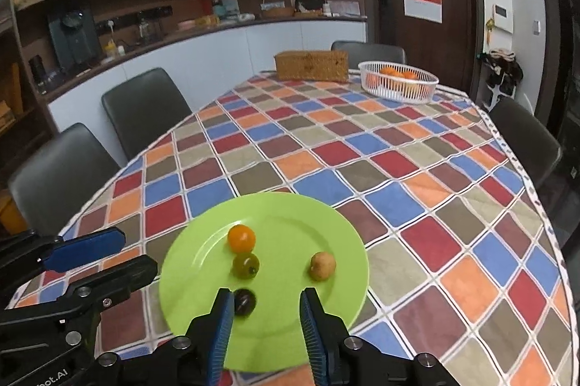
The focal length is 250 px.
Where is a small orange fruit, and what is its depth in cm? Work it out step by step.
Location: (241, 238)
Edge pixels: (227, 240), (255, 236)
Span in the image = √((255 - 227)² + (240 - 236)²) = 28 px
Physical span ≈ 3.1 cm
Depth = focal length × physical span / span in the image = 250 × 3.1 / 28 = 27.7 cm
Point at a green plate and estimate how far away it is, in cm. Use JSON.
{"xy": [293, 227], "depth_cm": 29.3}
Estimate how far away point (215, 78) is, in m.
1.351
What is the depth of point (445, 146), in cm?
39.7
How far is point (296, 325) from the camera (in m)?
0.212
